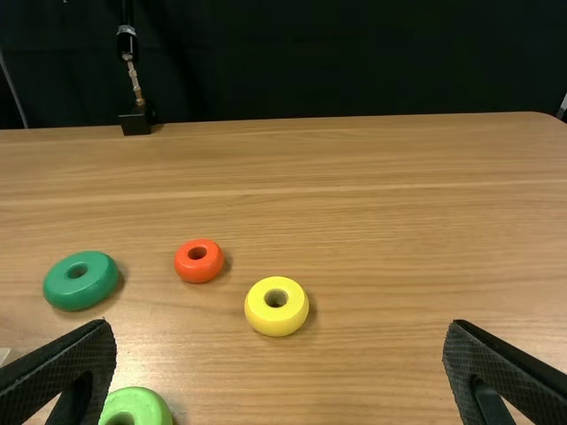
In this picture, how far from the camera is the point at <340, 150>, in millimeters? around 497 millimeters
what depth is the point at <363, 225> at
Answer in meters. around 0.359 meters
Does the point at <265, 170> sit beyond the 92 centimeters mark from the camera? no
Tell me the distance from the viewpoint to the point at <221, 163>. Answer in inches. around 18.8 inches
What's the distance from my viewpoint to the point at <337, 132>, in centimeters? around 54.6 centimeters
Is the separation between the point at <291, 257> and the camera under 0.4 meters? yes
